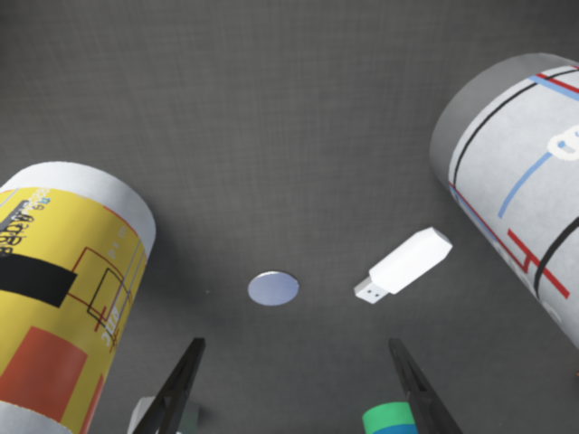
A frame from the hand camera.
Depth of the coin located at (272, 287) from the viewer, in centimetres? 15.3 cm
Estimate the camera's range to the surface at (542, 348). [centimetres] 21.7 cm
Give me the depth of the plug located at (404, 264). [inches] 5.5 in
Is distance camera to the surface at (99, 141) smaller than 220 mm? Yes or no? yes
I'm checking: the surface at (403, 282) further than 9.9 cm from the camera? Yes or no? yes
